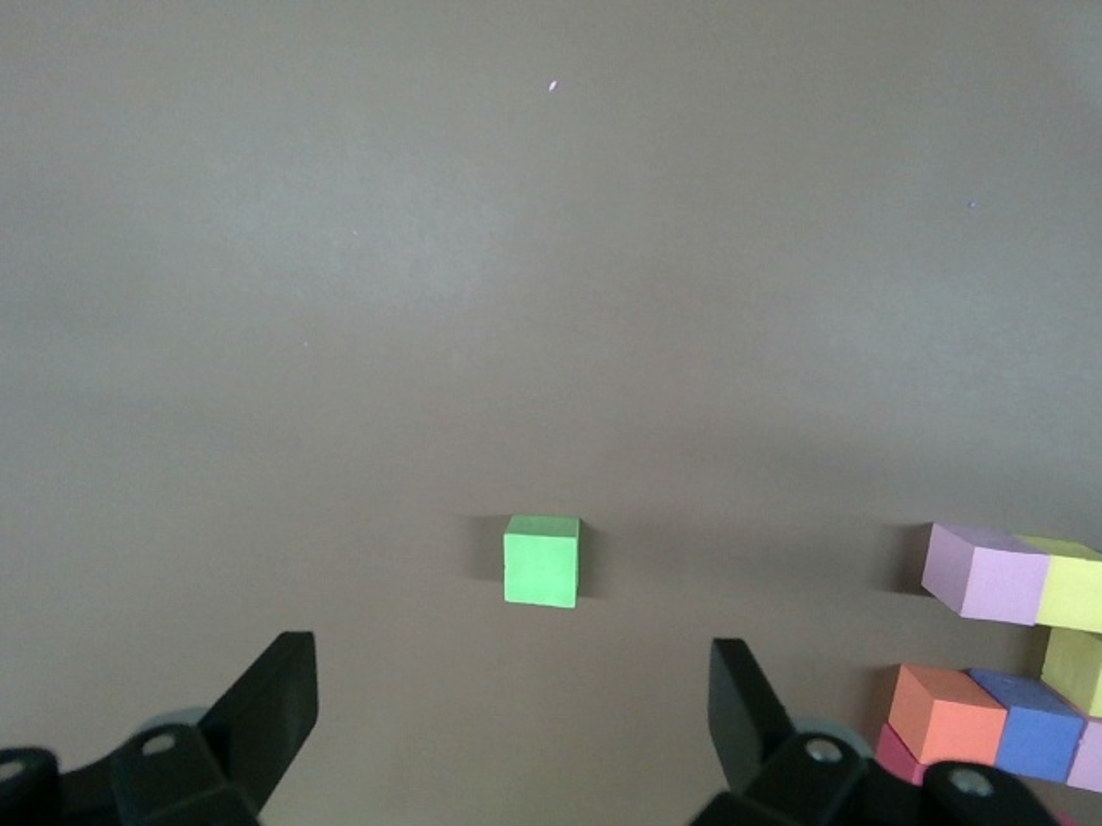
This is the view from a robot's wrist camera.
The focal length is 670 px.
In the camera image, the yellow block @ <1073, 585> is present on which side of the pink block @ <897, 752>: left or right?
right
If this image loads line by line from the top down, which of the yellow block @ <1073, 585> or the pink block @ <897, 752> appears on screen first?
the yellow block
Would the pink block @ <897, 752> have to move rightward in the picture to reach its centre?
no
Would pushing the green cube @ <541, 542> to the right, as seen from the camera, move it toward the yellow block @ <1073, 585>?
yes
